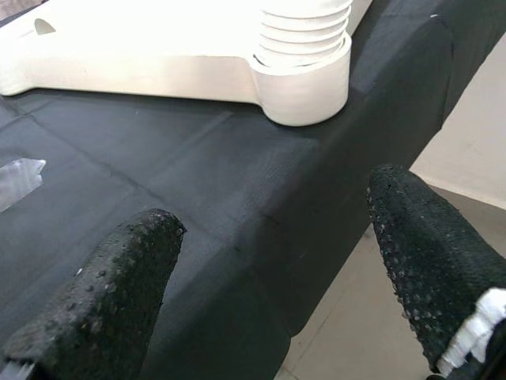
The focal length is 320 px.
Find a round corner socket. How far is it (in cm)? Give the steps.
Position in the image: (303, 95)
Endpoints: (258, 96), (349, 74)
Apparent span = √((349 - 258)² + (96 - 74)²) = 94 px
True span ≈ 5.3 cm
Distance from the camera = focal length · true span / apparent span = 320 · 5.3 / 94 = 18.0 cm
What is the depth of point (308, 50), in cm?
15.8
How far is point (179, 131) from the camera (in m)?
0.210
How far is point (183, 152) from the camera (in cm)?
19.4
